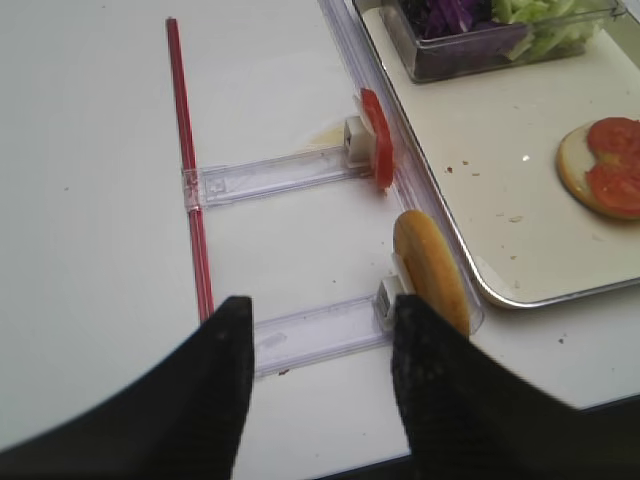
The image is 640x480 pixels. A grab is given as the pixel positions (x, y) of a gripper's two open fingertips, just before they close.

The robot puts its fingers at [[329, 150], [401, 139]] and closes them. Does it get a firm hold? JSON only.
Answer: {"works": true}

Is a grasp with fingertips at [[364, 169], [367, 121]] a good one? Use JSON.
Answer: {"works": false, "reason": "finger_hits_object"}

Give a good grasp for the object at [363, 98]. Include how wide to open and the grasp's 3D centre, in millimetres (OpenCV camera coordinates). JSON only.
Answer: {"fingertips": [[335, 149], [396, 139]], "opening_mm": 49, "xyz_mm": [35, -57, 386]}

